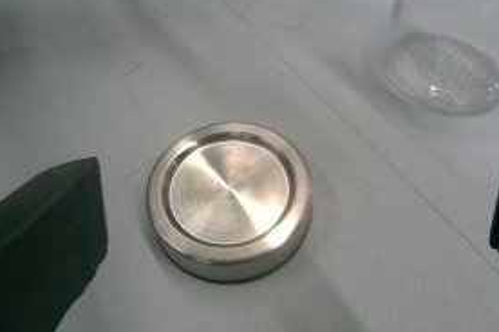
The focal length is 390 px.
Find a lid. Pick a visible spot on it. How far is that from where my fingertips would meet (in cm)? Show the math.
Where the fingertips would meet: pixel (292, 170), depth ≈ 11.2 cm
Lid: pixel (228, 186), depth ≈ 17.1 cm
Forward = object depth - fingertip depth = 17.1 - 11.2 = 5.9 cm
Right of the fingertips ≈ -2.3 cm
Down from the fingertips ≈ 1.0 cm
Distance = √(forward² + right² + down²) = √(5.9² + (-2.3)² + 1.0²) = 6.4 cm
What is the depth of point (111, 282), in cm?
16.4
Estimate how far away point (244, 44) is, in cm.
25.6
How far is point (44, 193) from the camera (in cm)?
7.1
